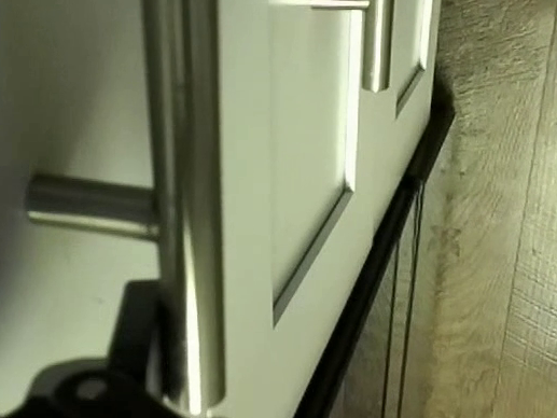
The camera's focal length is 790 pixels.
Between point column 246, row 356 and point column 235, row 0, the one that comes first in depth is point column 235, row 0.
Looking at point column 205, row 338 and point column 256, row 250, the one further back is point column 256, row 250.
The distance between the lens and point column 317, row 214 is 15.4 inches.
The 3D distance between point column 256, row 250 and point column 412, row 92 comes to 15.7 inches.
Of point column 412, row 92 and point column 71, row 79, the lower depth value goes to point column 71, row 79.
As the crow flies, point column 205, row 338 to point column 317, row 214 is 10.1 inches.
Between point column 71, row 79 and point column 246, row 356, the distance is 6.2 inches.
